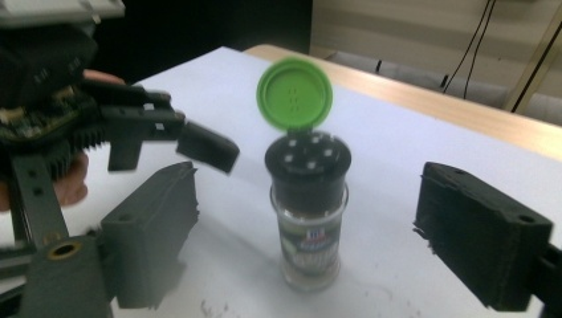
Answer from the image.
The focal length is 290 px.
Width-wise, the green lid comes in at 0.040m.
